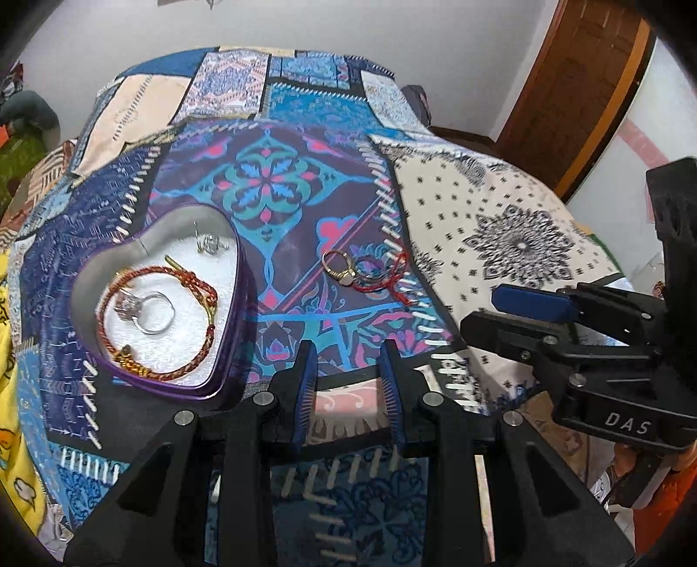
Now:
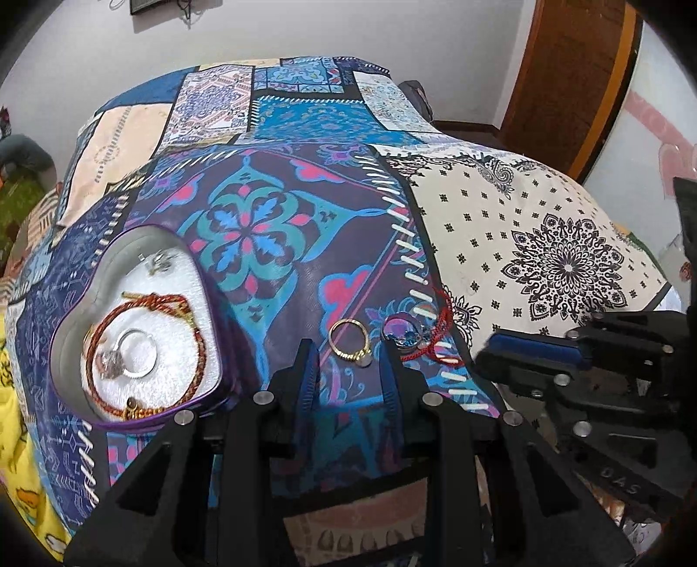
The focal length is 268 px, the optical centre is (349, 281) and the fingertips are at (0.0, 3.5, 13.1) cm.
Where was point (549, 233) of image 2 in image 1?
[509, 219]
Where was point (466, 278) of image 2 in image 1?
[431, 241]
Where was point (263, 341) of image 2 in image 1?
[271, 256]
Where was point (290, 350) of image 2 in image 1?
[291, 264]
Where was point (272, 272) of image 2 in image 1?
[283, 207]
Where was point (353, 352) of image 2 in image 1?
[338, 273]
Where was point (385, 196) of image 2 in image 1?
[374, 171]
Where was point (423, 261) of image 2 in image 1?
[397, 221]
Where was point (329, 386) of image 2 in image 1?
[319, 296]
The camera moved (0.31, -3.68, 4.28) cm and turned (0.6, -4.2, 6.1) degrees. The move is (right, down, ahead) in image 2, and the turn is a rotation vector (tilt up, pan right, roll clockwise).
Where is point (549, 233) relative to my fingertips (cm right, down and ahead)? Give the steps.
Same point in image 1: (509, 219)
Lens distortion: too large to triangulate
Estimated depth ≈ 17.1 cm
Right of the camera ≈ 16.3 cm
Down from the camera ≈ -3.8 cm
Offset = (right, down, depth) - fingertips = (16.3, -3.8, 17.1) - (0.0, 3.5, 13.1) = (16.3, -7.3, 4.0) cm
Would closing now pinch that exact spot? no
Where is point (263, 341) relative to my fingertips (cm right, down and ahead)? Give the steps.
Same point in image 1: (271, 256)
Lens distortion: small
With the camera's turn undone = (271, 256) rotated by (-0.6, 4.2, -6.1) degrees = (290, 266)
Shift in y = 266 - 341 = -75 px
Pixels from centre = 266 - 281 = -15 px
Depth = (focal length · move down - pixels from centre · move ahead) / shift = (268 · (-3.68) - (-15) · 4.28) / (-75) = (-986.24 - (-64.2)) / (-75) = -922.04 / (-75) = 12.3 cm
Right of the camera ≈ -4.2 cm
Down from the camera ≈ 2.9 cm
Offset = (right, down, depth) - fingertips = (-4.2, 2.9, 12.3) - (0.0, 3.5, 13.1) = (-4.2, -0.6, -0.8) cm
Would closing now pinch that exact spot? maybe
